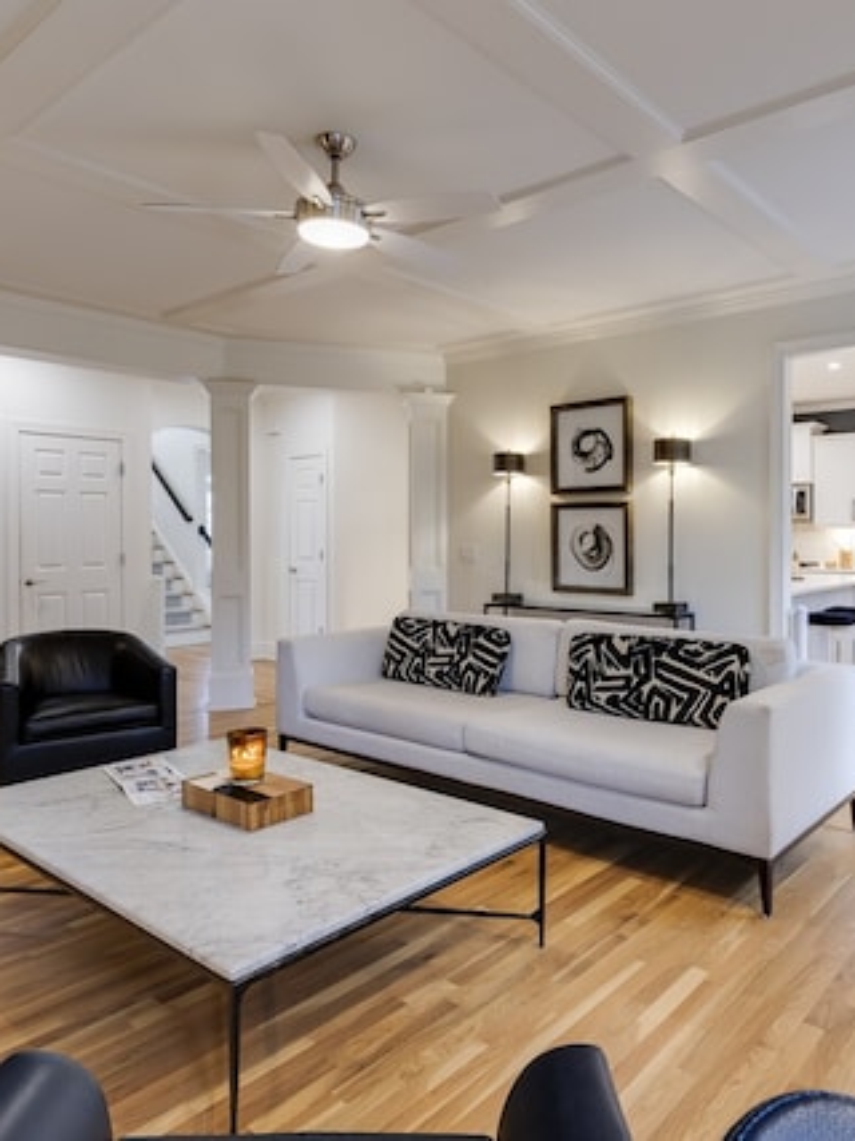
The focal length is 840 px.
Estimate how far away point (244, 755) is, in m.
2.693
